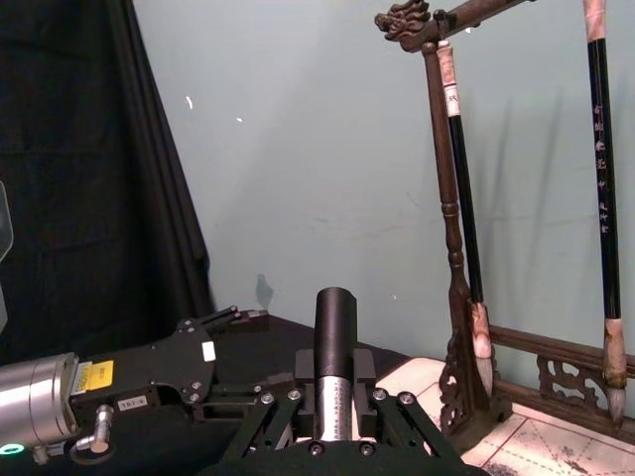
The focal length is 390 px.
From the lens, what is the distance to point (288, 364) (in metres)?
0.546

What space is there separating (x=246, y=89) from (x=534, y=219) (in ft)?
1.611

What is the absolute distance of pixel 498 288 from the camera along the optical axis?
0.399m

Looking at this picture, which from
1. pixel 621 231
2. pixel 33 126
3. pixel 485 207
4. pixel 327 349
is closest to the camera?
pixel 327 349

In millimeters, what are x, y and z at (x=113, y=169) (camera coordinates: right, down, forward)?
(-439, -150, 846)

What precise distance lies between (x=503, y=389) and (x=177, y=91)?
0.820 m

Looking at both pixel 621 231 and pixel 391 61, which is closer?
pixel 621 231

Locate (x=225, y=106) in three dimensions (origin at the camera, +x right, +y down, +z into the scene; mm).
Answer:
(-164, -240, 711)

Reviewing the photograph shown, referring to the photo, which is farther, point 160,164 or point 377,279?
point 160,164

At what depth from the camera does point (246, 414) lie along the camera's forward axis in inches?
10.26

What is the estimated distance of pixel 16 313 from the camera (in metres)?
0.721

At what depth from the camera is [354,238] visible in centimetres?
54.4

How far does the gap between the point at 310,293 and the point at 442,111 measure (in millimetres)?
426

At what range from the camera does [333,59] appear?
1.628 ft

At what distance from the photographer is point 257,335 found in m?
0.673

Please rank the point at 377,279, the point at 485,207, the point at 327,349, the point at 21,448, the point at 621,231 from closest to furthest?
the point at 327,349, the point at 21,448, the point at 621,231, the point at 485,207, the point at 377,279

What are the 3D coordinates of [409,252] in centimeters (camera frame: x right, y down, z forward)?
(11.5, 1.7, 47.8)

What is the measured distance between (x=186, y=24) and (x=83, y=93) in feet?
0.879

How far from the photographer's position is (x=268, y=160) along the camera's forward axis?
0.651 m

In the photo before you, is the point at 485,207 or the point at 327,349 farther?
the point at 485,207

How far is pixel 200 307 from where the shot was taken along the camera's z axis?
89.5 cm

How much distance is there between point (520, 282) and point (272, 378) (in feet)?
0.848

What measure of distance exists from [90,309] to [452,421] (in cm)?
75.6
